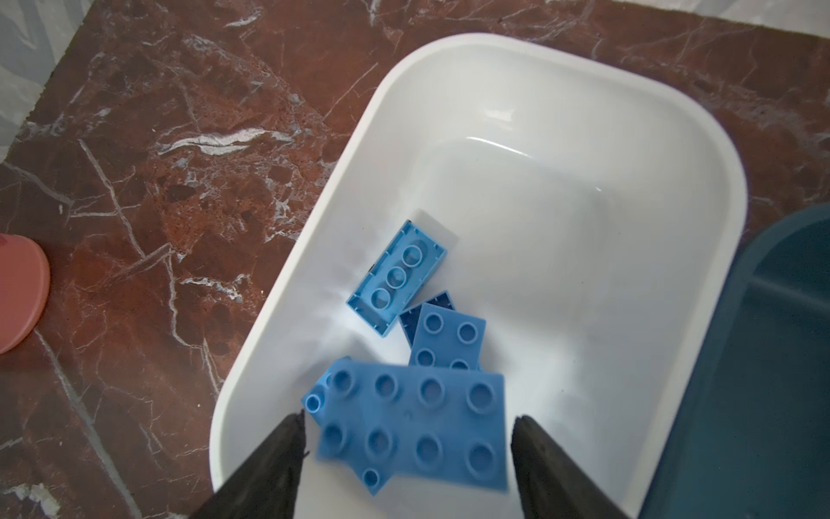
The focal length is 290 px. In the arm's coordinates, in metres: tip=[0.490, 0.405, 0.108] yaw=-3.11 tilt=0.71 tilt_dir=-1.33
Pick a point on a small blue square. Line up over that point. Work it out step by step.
Small blue square: at (449, 341)
Where the gripper would land: (432, 384)
Error right in the image ≈ 0.013 m
Error up in the image ≈ 0.025 m
Image right, in the arm's axes = (cos(yaw), sin(yaw)) = (cos(-3.11), sin(-3.11)) = (-1.000, -0.032)
Image up, in the arm's axes = (-sin(yaw), cos(yaw)) = (0.032, -1.000)
Move = error right × image right + error up × image up = 0.013 × (-1.000, -0.032) + 0.025 × (0.032, -1.000) = (-0.012, -0.025) m
New position = tip + move = (0.490, 0.405) + (-0.012, -0.025) = (0.478, 0.380) m
Distance to move = √((-0.012)² + (-0.025)²) = 0.028 m
Lined up to begin with (within 0.02 m)? 0.028 ≥ 0.02, so no
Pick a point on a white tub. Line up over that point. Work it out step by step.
White tub: at (494, 49)
Where the gripper would land: (432, 384)
Error right in the image ≈ 0.039 m
Error up in the image ≈ 0.154 m
Image right, in the arm's axes = (cos(yaw), sin(yaw)) = (cos(-3.11), sin(-3.11)) = (-1.000, -0.032)
Image up, in the arm's axes = (-sin(yaw), cos(yaw)) = (0.032, -1.000)
Move = error right × image right + error up × image up = 0.039 × (-1.000, -0.032) + 0.154 × (0.032, -1.000) = (-0.034, -0.155) m
New position = tip + move = (0.490, 0.405) + (-0.034, -0.155) = (0.456, 0.250) m
Distance to move = √((-0.034)² + (-0.155)²) = 0.159 m
Lined up to begin with (within 0.02 m)? 0.159 ≥ 0.02, so no
